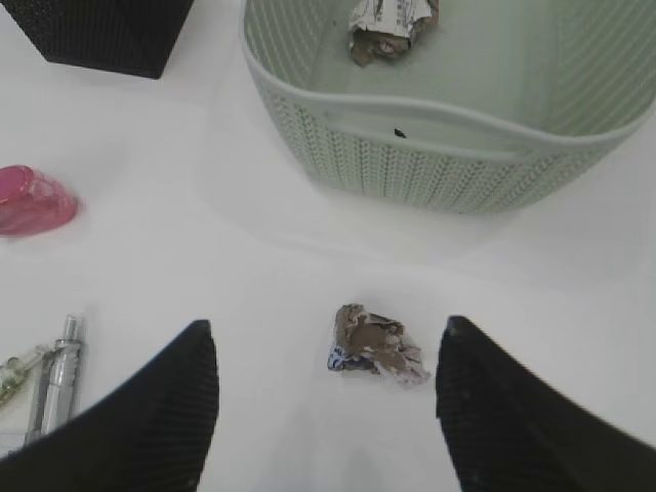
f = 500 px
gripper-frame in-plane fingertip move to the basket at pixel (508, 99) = 10.2 centimeters right, then 2.2 centimeters up
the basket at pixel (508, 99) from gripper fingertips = 20.3 centimeters
